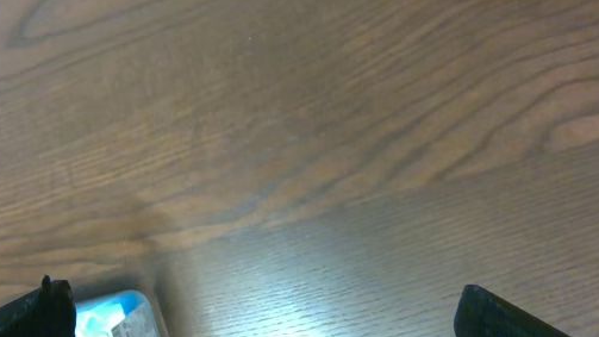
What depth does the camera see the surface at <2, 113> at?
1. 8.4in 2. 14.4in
2
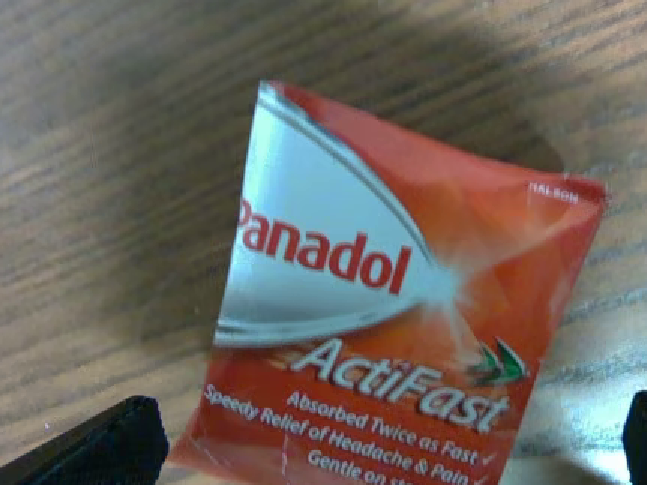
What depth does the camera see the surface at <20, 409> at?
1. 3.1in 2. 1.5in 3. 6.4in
3
